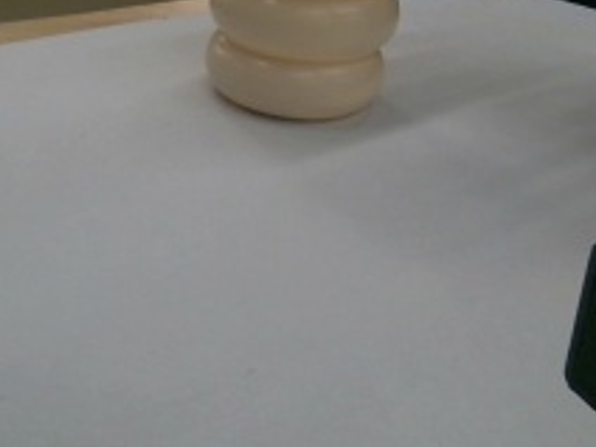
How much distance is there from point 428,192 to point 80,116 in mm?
181

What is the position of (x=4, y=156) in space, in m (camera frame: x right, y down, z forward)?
(-0.136, -0.032, 0.268)

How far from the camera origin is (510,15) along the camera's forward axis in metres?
0.578

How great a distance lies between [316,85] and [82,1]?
4.772ft

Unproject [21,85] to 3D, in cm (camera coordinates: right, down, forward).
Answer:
(-15.9, -8.0, 33.5)

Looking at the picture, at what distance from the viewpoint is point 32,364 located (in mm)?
173

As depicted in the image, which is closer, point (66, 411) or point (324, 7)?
point (66, 411)

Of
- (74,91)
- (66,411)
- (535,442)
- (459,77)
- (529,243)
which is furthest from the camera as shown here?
(459,77)

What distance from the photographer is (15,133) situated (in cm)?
28.8

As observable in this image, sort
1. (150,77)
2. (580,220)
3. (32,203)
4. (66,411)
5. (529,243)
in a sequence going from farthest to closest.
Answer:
(150,77) → (580,220) → (529,243) → (32,203) → (66,411)

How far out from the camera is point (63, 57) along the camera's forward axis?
37.8 cm

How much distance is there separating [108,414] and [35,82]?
0.810ft

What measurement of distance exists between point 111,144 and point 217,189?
6.4cm

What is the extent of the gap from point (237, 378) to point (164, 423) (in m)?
0.028

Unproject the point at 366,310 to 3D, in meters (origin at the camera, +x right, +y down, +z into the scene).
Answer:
(0.023, 0.031, 0.220)

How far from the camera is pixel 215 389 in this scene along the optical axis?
17.8cm

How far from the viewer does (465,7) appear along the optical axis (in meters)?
0.587

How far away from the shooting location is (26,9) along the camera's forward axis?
1469 mm

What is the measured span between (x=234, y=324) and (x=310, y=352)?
0.027m

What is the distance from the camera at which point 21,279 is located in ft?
0.661

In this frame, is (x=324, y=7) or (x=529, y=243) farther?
(x=324, y=7)

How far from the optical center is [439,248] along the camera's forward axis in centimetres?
26.0
